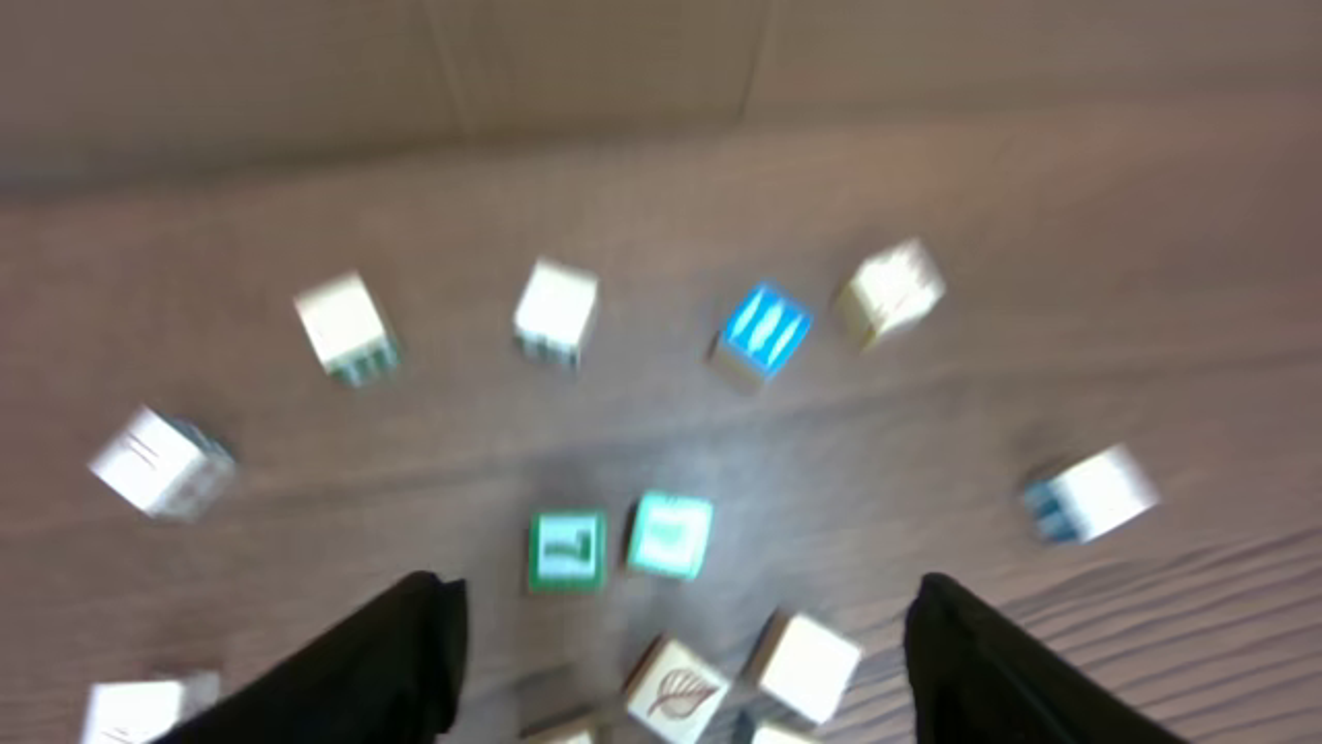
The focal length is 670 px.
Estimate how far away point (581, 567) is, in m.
0.264
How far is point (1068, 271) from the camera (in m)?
0.350
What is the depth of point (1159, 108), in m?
0.384
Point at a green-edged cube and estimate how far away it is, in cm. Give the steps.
Pixel: (567, 546)
Opposite edges: (568, 511), (568, 590)
Size in pixels = 590 - 511 = 79 px
Real size ≈ 3.0 cm
Depth = focal length * real size / size in pixels = 670 * 3.0 / 79 = 25.4 cm
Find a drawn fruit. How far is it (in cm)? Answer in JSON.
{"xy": [686, 691], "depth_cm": 25.4}
